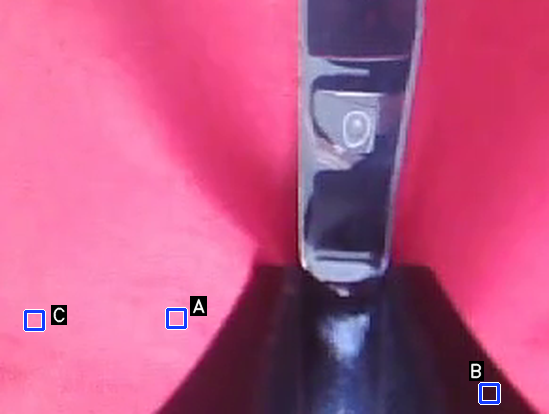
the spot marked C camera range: 12 centimetres.
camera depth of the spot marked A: 12 centimetres.
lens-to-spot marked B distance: 9 centimetres.
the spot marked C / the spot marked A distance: 2 centimetres.
